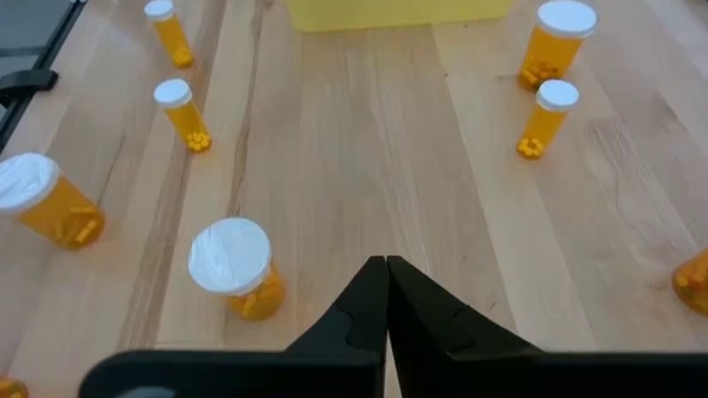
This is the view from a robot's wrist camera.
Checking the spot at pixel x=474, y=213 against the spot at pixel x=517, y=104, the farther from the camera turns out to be the spot at pixel x=517, y=104.
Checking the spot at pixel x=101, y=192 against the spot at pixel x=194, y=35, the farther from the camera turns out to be the spot at pixel x=194, y=35.
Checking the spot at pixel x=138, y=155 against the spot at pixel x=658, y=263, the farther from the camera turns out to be the spot at pixel x=138, y=155.
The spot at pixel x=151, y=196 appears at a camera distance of 31.3 cm.
